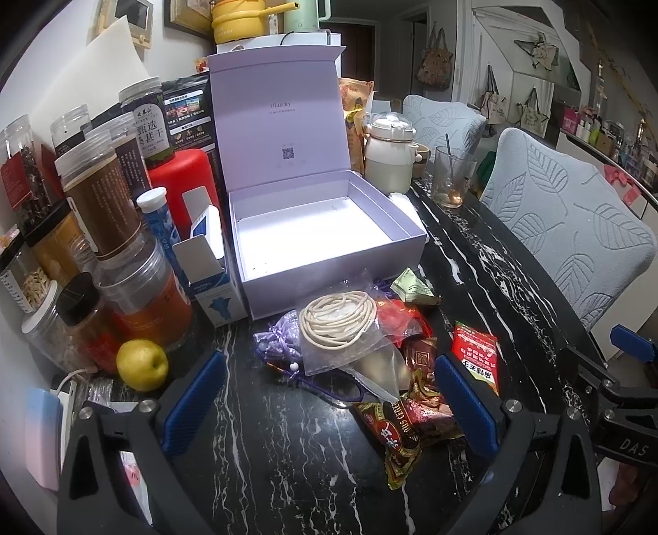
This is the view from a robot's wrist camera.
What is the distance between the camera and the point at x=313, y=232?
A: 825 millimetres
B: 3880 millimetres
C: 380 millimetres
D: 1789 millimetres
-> C
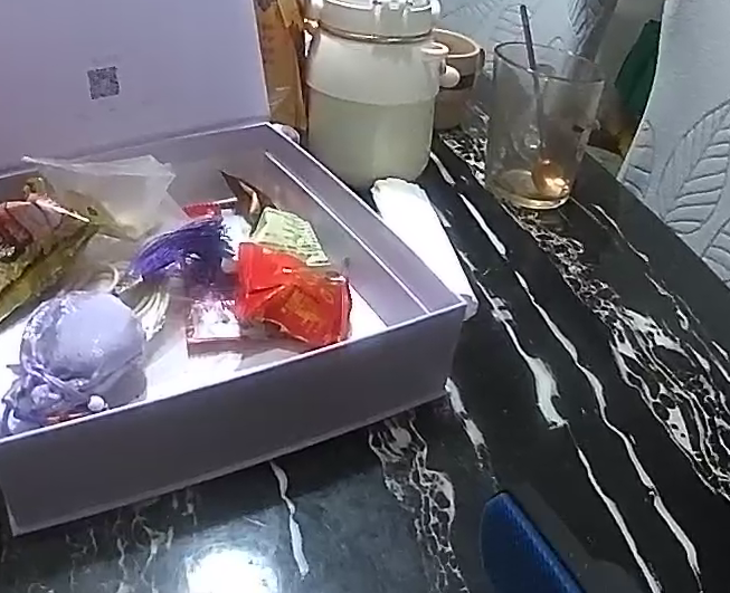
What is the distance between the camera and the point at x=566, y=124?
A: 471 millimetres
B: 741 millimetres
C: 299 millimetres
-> A
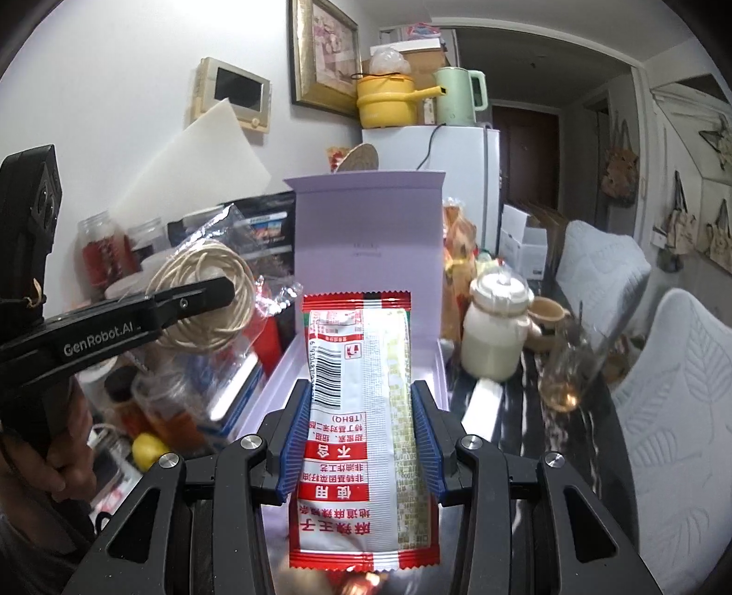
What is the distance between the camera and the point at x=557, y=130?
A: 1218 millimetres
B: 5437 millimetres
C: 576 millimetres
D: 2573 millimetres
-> D
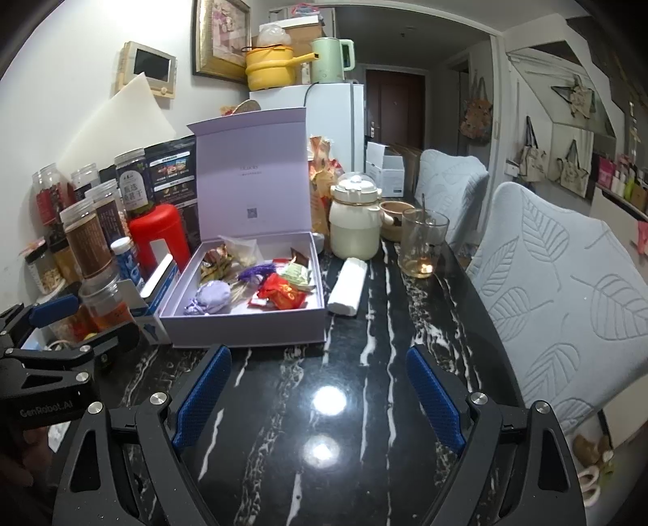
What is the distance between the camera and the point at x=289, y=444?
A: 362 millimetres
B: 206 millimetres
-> B
